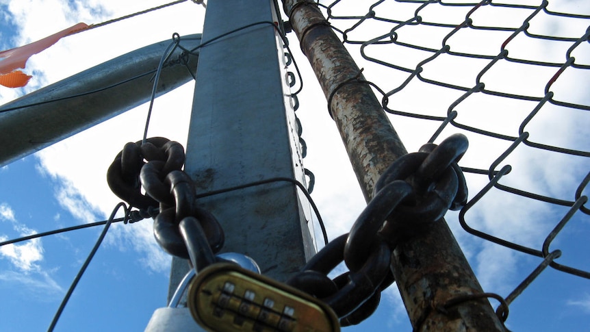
The depth of the metal chain at (358,249) is 29.1 centimeters.
